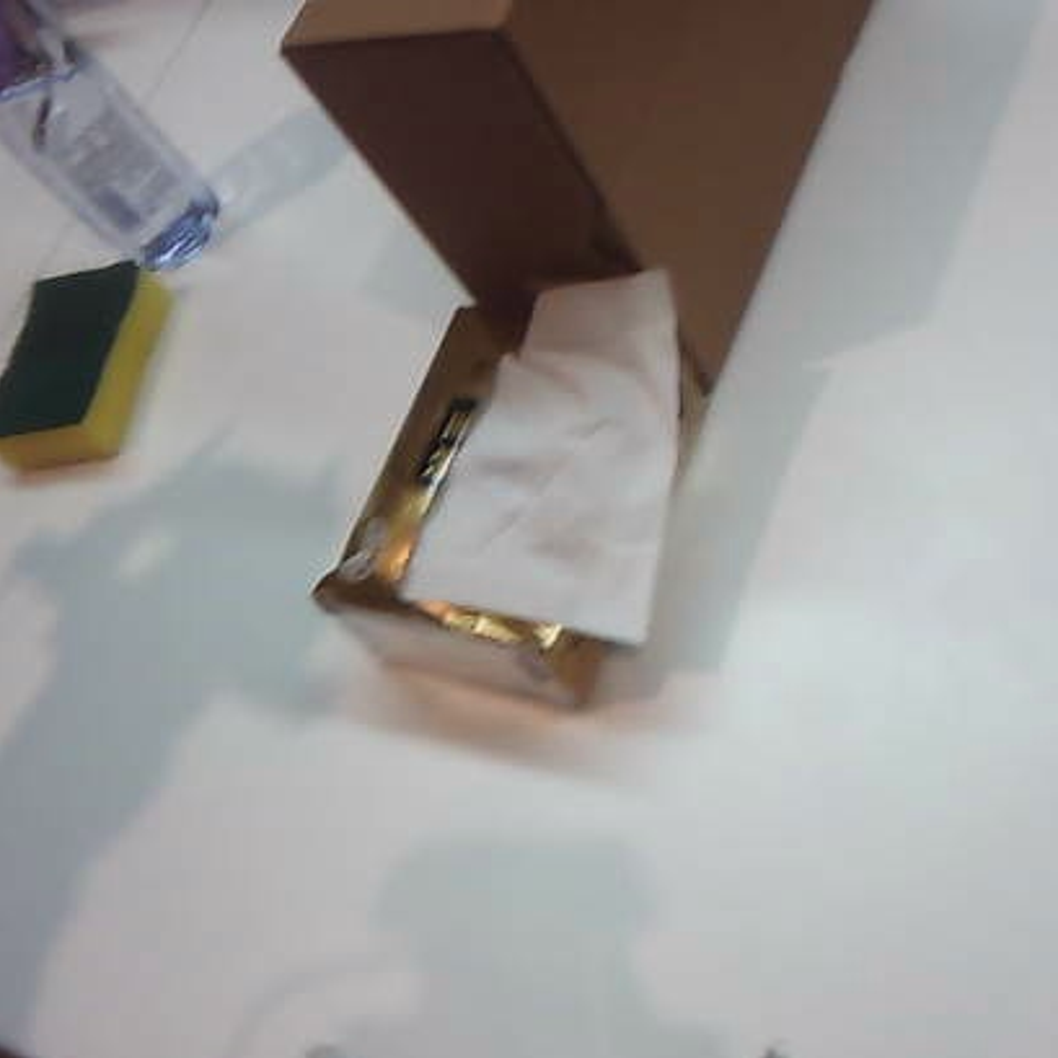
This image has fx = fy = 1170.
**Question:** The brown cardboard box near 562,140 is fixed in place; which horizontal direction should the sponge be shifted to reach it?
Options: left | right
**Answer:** right

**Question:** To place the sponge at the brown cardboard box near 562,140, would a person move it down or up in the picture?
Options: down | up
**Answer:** up

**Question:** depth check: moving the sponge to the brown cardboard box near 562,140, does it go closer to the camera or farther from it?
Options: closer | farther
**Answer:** closer

